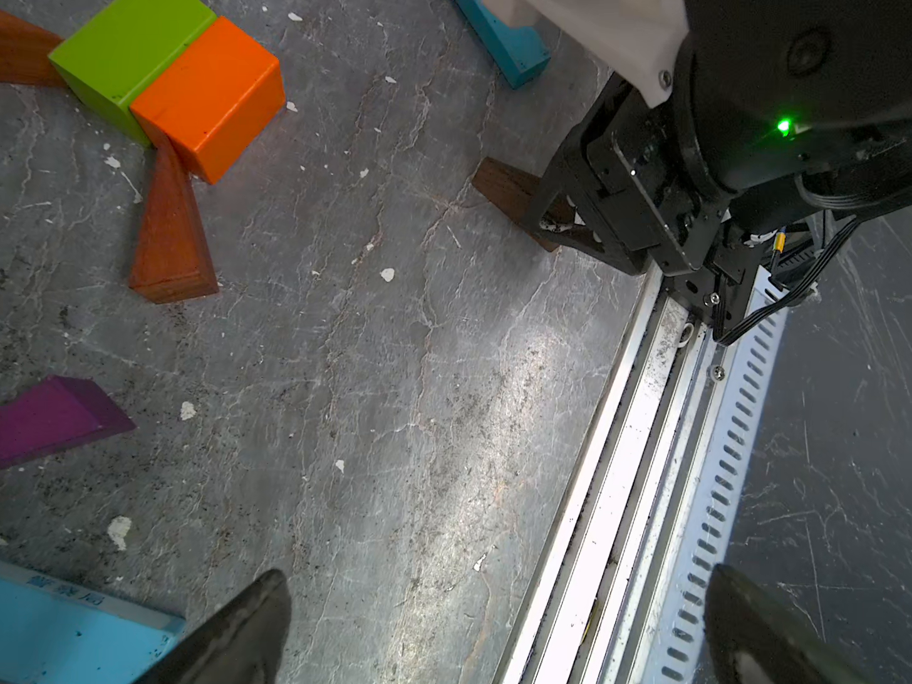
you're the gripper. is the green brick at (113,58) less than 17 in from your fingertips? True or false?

true

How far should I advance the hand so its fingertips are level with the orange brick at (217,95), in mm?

153 mm

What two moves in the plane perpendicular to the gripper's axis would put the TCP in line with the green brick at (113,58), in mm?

159 mm to the left / 114 mm up

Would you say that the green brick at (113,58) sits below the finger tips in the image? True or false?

false

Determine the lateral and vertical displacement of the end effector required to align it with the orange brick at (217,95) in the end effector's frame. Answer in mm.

124 mm to the left / 102 mm up

